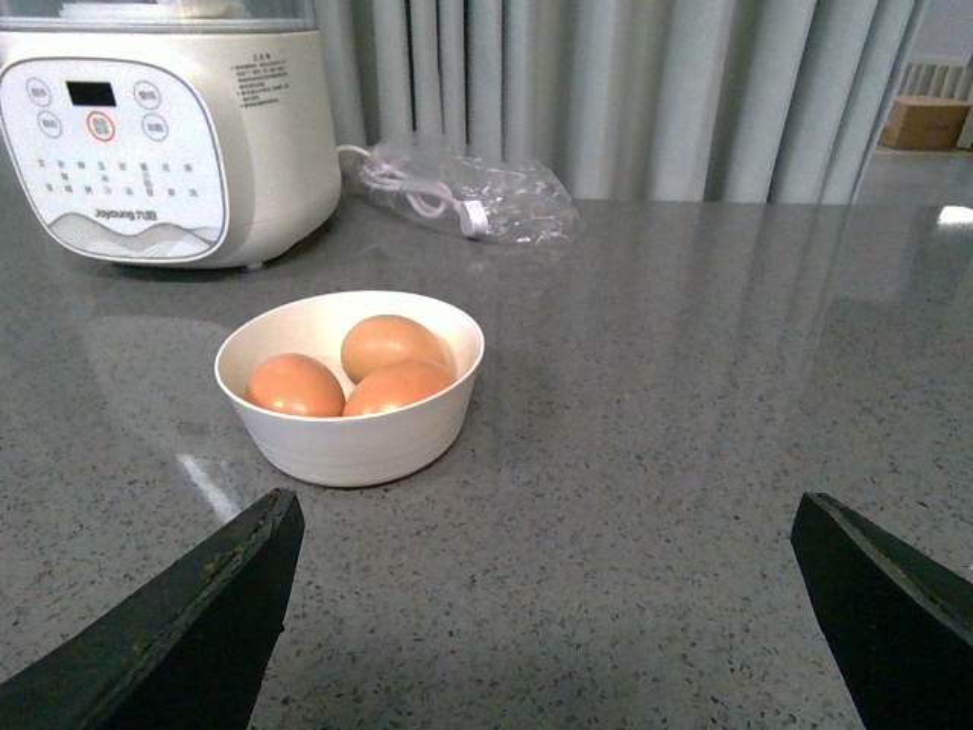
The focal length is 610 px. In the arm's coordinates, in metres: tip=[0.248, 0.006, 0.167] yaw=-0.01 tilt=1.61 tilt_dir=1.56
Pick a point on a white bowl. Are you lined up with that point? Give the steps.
White bowl: pixel (351, 440)
Going straight down, the gripper lands: below the image
Offset right in the image ~ -0.061 m
Offset up in the image ~ 0.114 m
Image right, in the arm's axes = (cos(yaw), sin(yaw)) = (cos(-0.01), sin(-0.01)) = (1.000, -0.010)
Image up, in the arm's axes = (-sin(yaw), cos(yaw)) = (0.010, 1.000)
Move = offset right * image right + offset up * image up = -0.061 * (1.000, -0.010) + 0.114 * (0.010, 1.000) = (-0.060, 0.115) m
Target = tip + move = (0.248, 0.006) + (-0.060, 0.115) = (0.188, 0.121) m
Distance to move = sqrt((-0.060)**2 + 0.115**2) = 0.130 m
Lined up (within 0.02 m)? 0.130 >= 0.02, so no
